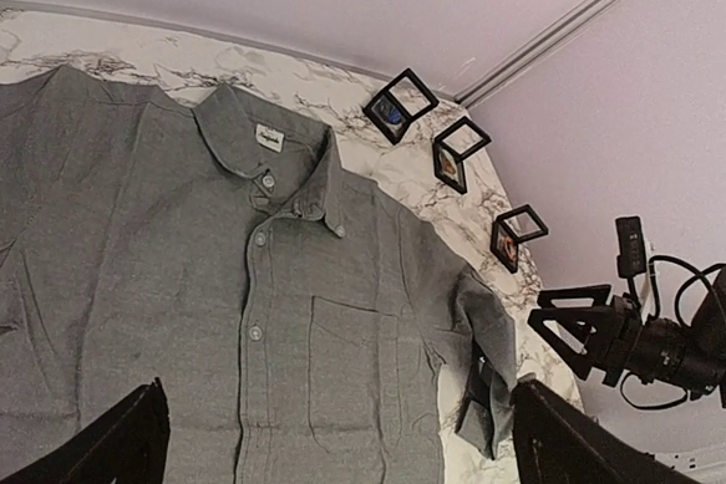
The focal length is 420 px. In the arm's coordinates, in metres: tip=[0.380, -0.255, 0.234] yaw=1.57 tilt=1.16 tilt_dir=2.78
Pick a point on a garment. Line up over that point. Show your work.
Garment: pixel (137, 235)
Going straight down, the gripper lands at: (138, 418)
Gap right in the picture ≈ -0.023 m
Gap up in the picture ≈ 0.138 m
Picture right, in the arm's axes = (cos(yaw), sin(yaw)) = (cos(1.57), sin(1.57)) = (0.001, 1.000)
Picture up, in the arm's axes = (-sin(yaw), cos(yaw)) = (-1.000, 0.001)
Move = gap right * picture right + gap up * picture up = -0.023 * (0.001, 1.000) + 0.138 * (-1.000, 0.001) = (-0.138, -0.023) m
Target = tip + move = (0.380, -0.255) + (-0.138, -0.023) = (0.242, -0.278) m
Length of the move = sqrt((-0.138)^2 + (-0.023)^2) = 0.140 m
Lined up to begin with (within 0.02 m)? 0.140 >= 0.02, so no
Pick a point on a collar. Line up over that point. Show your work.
Collar: pixel (226, 117)
Going straight down, the gripper lands at: (138, 418)
Gap right in the picture ≈ 0.026 m
Gap up in the picture ≈ 0.277 m
Picture right, in the arm's axes = (cos(yaw), sin(yaw)) = (cos(1.57), sin(1.57)) = (0.001, 1.000)
Picture up, in the arm's axes = (-sin(yaw), cos(yaw)) = (-1.000, 0.001)
Move = gap right * picture right + gap up * picture up = 0.026 * (0.001, 1.000) + 0.277 * (-1.000, 0.001) = (-0.277, 0.026) m
Target = tip + move = (0.380, -0.255) + (-0.277, 0.026) = (0.103, -0.229) m
Length of the move = sqrt((-0.277)^2 + 0.026^2) = 0.278 m
Lined up to begin with (within 0.02 m)? 0.278 >= 0.02, so no
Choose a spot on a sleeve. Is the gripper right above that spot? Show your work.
Sleeve: pixel (465, 321)
Going straight down, the gripper lands at: (138, 418)
Gap right in the picture ≈ 0.361 m
Gap up in the picture ≈ 0.133 m
Picture right, in the arm's axes = (cos(yaw), sin(yaw)) = (cos(1.57), sin(1.57)) = (0.001, 1.000)
Picture up, in the arm's axes = (-sin(yaw), cos(yaw)) = (-1.000, 0.001)
Move = gap right * picture right + gap up * picture up = 0.361 * (0.001, 1.000) + 0.133 * (-1.000, 0.001) = (-0.133, 0.361) m
Target = tip + move = (0.380, -0.255) + (-0.133, 0.361) = (0.247, 0.106) m
Length of the move = sqrt((-0.133)^2 + 0.361^2) = 0.385 m
Lined up (within 0.02 m)? 0.385 >= 0.02, so no
